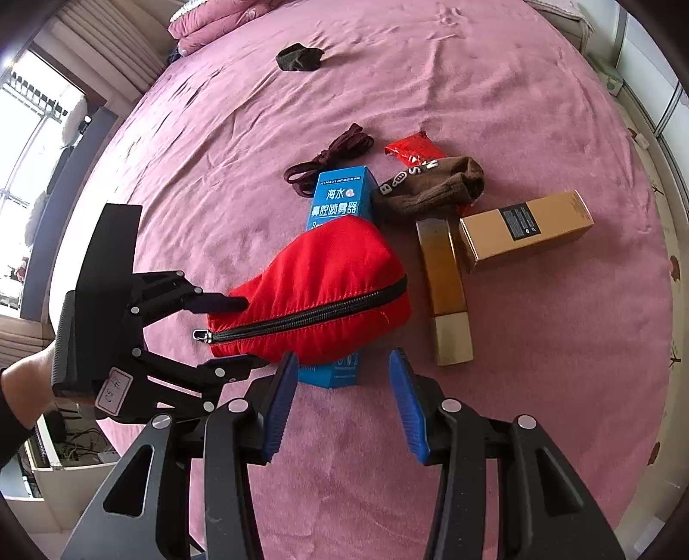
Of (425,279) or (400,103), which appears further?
(400,103)

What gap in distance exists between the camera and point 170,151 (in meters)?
0.423

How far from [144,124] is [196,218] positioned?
793 mm

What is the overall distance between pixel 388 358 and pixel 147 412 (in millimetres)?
176

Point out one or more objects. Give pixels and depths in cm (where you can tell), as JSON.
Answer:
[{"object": "red wrapper", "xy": [411, 149], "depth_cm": 22.0}, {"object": "black cloth", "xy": [299, 58]}, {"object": "blue nasal-spray box", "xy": [340, 198], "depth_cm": 20.0}, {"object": "brown sock", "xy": [431, 190], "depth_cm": 18.4}, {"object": "red zip pouch", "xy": [310, 284], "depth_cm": 17.4}]

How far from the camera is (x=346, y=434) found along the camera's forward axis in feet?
0.637

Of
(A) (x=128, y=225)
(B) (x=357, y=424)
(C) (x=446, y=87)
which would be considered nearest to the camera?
(A) (x=128, y=225)

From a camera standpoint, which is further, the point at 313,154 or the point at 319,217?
the point at 313,154

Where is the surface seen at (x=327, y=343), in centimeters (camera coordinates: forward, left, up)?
(16.4, 1.0, -3.4)

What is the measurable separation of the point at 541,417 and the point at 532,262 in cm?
13.0

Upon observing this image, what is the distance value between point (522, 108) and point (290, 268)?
33.6 cm

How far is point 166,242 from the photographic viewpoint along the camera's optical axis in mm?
332

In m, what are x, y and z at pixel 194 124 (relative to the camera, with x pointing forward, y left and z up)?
(0.423, 0.321, 0.357)

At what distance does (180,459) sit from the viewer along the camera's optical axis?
0.060 metres

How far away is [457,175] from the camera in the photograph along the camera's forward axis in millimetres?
174

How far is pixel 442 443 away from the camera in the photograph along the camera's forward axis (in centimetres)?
6.6

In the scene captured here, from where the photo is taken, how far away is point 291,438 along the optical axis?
0.208 m

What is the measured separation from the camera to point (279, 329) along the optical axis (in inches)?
6.91
